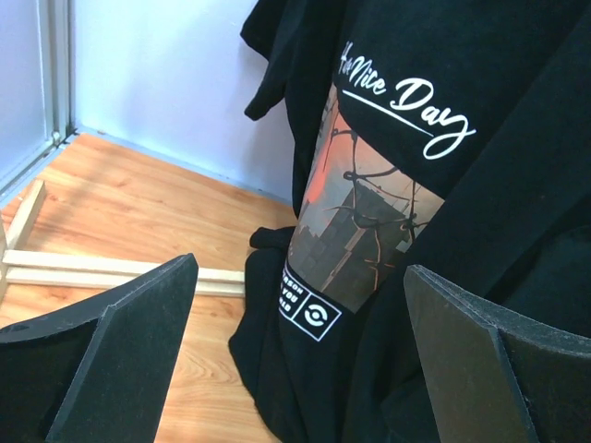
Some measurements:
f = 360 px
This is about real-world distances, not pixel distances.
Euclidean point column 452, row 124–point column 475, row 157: 2.4 cm.
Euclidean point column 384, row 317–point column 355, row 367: 5.0 cm.
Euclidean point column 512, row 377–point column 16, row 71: 58.7 cm.
